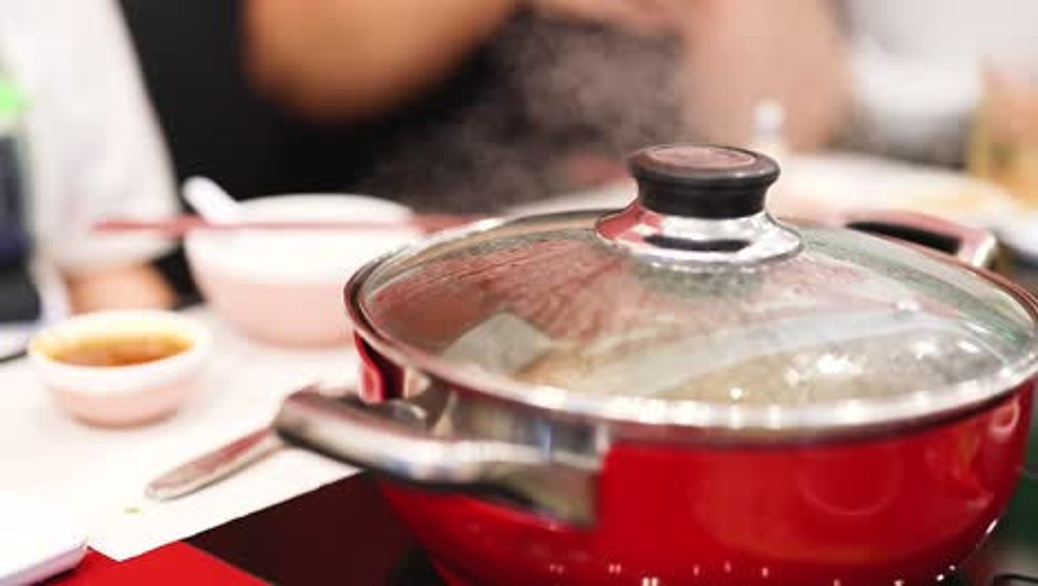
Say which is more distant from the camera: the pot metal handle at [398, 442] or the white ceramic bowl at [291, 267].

white ceramic bowl

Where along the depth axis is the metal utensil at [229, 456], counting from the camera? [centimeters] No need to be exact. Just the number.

80

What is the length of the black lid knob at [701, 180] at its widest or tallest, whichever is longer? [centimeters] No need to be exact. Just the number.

6

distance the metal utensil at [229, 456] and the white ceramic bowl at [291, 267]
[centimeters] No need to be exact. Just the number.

14

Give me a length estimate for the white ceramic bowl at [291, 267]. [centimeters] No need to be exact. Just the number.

11

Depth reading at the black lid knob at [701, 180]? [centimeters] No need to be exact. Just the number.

69

